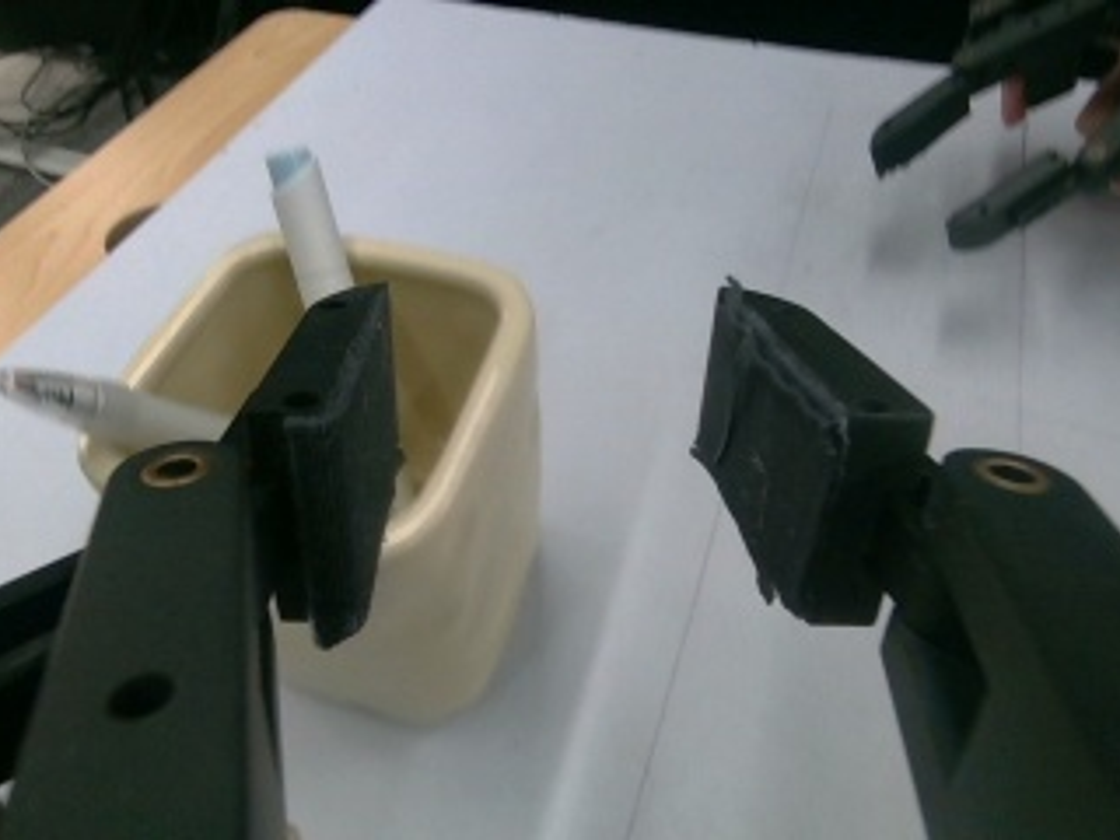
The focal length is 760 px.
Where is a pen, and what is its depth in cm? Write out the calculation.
Position in the image: (131, 418)
Opposite edges: (101, 435), (117, 382)
Span in pixels = sqrt((117 - 101)^2 + (435 - 382)^2) = 55 px
Actual span ≈ 1.1 cm
Depth = focal length * actual span / span in pixels = 760 * 1.1 / 55 = 15.2 cm
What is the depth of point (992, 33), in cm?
29.1
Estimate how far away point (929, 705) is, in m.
0.07
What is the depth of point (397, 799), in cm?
20.7
